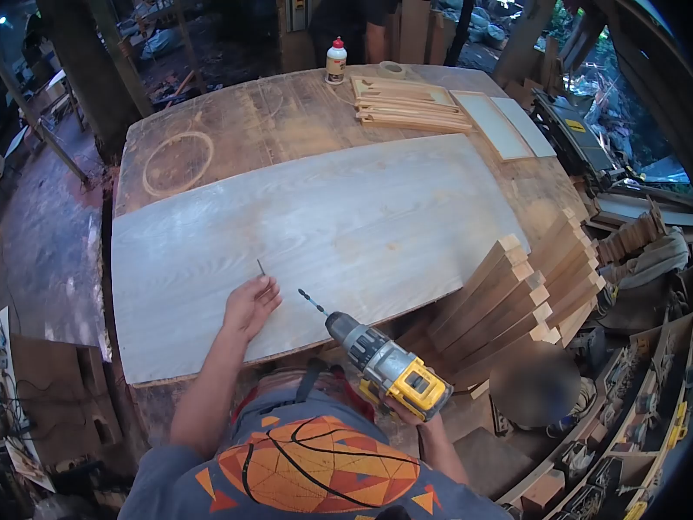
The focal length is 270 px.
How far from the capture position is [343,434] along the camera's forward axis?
0.311 m

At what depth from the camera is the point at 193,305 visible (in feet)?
1.760

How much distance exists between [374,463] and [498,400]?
156.0 cm

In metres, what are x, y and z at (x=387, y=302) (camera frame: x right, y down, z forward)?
(0.095, 0.098, 0.610)

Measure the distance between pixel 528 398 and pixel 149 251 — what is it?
1916 millimetres

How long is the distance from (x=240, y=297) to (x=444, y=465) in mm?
465

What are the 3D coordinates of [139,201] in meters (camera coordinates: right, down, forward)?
(-0.627, -0.179, 0.617)

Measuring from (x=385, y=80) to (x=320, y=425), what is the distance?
3.691 feet

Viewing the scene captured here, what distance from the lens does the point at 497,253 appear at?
496 millimetres

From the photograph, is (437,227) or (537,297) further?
(437,227)

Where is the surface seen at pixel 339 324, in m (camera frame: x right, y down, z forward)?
(-0.010, 0.094, 0.381)

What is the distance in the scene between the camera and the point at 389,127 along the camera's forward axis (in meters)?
0.788

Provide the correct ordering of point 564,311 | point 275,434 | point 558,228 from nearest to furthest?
point 275,434
point 558,228
point 564,311

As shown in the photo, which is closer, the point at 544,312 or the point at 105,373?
the point at 544,312

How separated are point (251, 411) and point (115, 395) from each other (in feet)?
4.725

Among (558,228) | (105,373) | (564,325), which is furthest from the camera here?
(105,373)

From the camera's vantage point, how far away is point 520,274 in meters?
0.461

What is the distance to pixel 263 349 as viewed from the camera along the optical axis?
53.4 centimetres

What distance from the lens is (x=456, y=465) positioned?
0.329 meters

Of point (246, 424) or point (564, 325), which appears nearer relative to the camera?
point (246, 424)

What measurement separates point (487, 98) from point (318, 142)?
0.927 meters

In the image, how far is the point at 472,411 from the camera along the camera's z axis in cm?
130.6

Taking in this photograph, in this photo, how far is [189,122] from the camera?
734 millimetres
